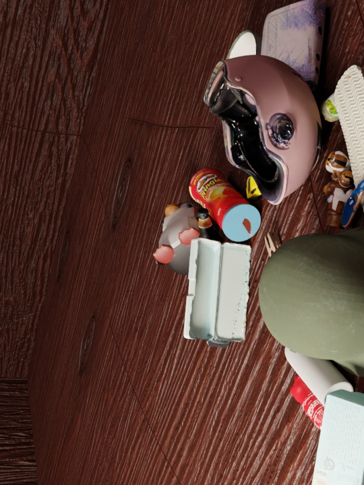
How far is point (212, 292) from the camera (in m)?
1.203
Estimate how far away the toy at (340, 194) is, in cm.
96.0
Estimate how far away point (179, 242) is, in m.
1.381
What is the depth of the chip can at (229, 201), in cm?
131.2
